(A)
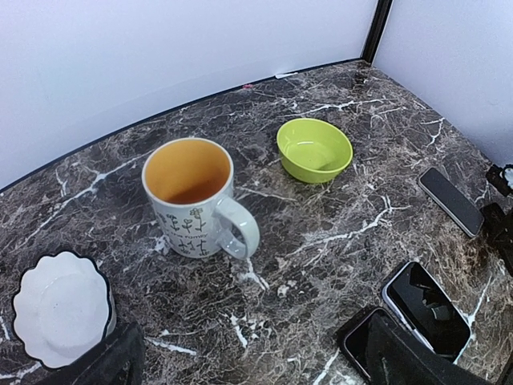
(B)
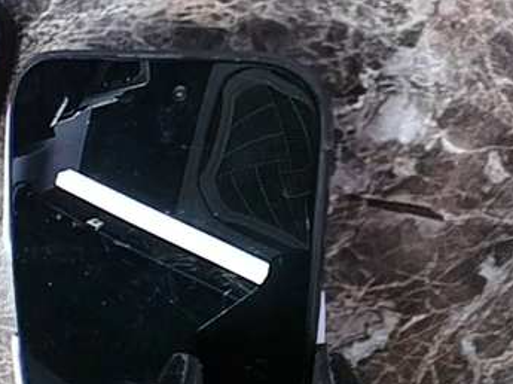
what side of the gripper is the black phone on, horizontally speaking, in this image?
left
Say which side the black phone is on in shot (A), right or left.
right
